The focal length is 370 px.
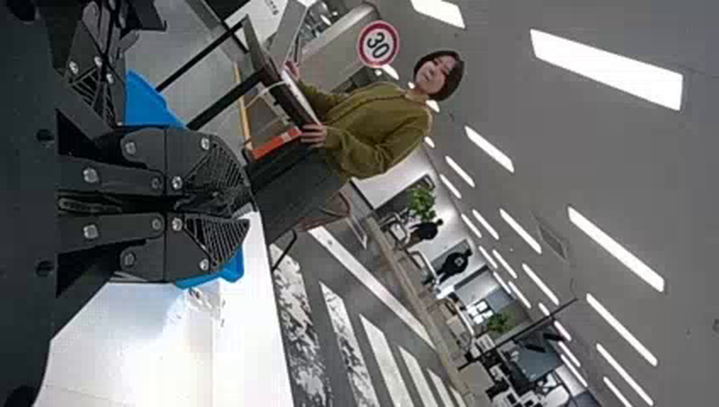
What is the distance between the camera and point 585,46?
2511mm

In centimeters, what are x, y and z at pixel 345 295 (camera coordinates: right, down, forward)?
(-21.0, 98.1, 383.9)

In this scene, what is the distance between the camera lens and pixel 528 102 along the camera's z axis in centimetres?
383.3

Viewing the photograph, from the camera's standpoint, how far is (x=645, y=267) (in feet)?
11.972

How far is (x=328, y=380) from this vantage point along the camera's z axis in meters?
2.375

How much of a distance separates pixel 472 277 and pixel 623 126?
532.0 cm

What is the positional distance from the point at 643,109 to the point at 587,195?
154.1 cm

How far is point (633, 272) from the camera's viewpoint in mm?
4046

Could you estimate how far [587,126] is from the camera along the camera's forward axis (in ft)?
10.541

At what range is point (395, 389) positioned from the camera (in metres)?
3.403

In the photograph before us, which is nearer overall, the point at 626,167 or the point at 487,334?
the point at 626,167

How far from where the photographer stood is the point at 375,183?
7716mm

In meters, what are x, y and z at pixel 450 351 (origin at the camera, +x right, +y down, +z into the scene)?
(1.570, 2.779, 6.788)

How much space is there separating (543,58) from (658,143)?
1064 mm

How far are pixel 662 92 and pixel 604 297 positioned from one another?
390.9cm

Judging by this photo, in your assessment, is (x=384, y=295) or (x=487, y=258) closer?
(x=384, y=295)

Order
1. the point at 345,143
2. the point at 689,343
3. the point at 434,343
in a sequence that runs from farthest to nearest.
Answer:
the point at 434,343 → the point at 689,343 → the point at 345,143

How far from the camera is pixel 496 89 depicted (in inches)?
168.71

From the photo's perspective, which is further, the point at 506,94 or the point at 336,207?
the point at 506,94

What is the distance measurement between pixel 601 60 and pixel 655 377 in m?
5.125

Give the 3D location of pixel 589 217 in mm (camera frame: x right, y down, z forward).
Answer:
(2534, 182, 4140)

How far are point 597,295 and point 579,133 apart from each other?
308.9cm

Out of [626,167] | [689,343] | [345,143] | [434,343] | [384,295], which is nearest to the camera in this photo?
[345,143]
